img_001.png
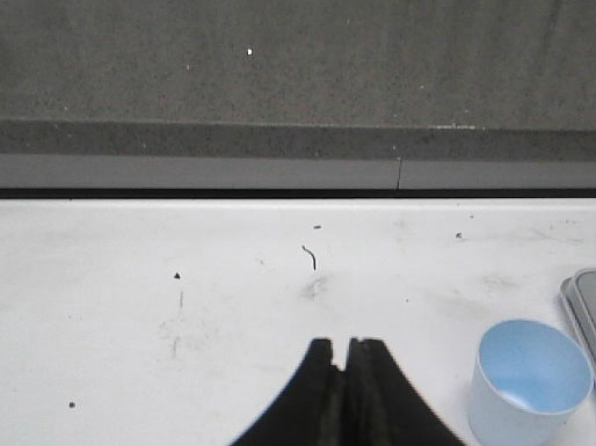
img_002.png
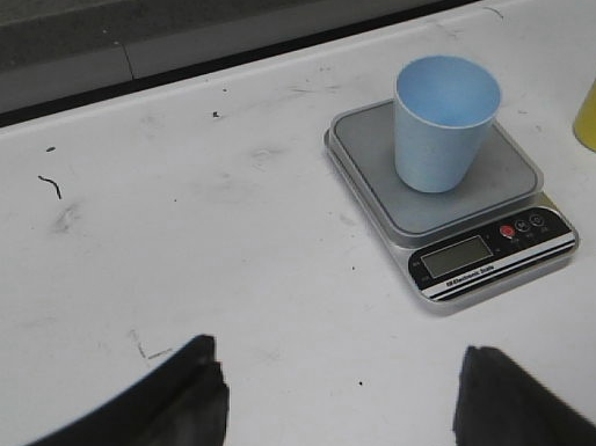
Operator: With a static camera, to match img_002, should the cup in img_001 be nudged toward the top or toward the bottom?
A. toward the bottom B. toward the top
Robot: B. toward the top
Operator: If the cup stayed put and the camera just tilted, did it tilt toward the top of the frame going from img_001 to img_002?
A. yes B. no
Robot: B. no
